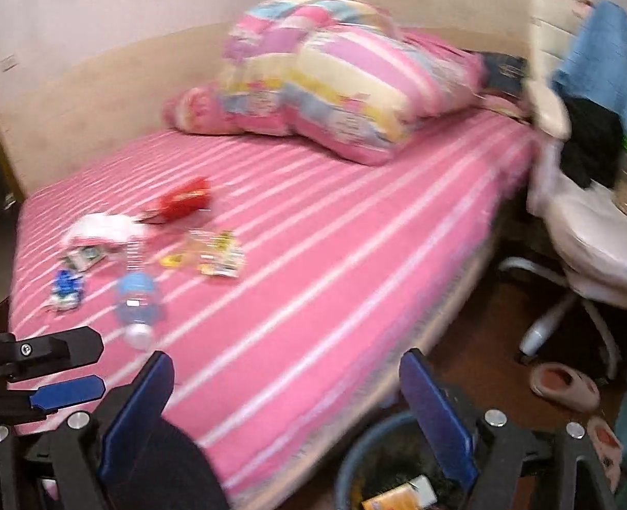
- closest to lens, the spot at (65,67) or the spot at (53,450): The spot at (53,450).
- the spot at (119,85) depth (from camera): 55.7 in.
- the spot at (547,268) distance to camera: 33.7 in.
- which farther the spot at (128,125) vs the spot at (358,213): The spot at (128,125).
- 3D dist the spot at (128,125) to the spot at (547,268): 85.6 in.
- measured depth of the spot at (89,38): 44.7 in.
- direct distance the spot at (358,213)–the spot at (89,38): 73.1 in.
